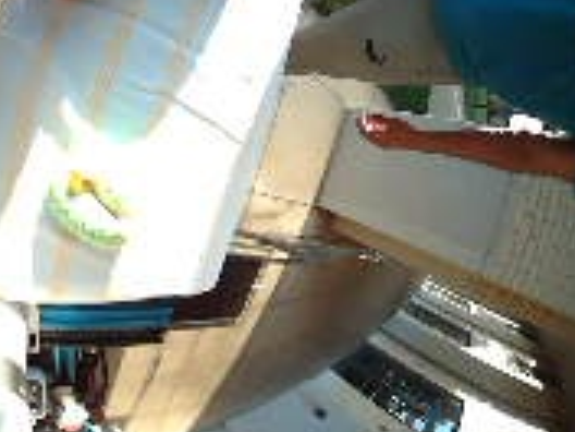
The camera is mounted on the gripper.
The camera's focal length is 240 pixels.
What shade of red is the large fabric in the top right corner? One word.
Blue
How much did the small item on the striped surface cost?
The photo can't show what it cost, so I can't tell.
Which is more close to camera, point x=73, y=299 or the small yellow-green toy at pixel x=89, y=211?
The small yellow-green toy at pixel x=89, y=211 is closer.
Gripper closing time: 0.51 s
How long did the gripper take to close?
The gripper took 0.51 s to close.
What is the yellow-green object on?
It is on a pale striped surface.
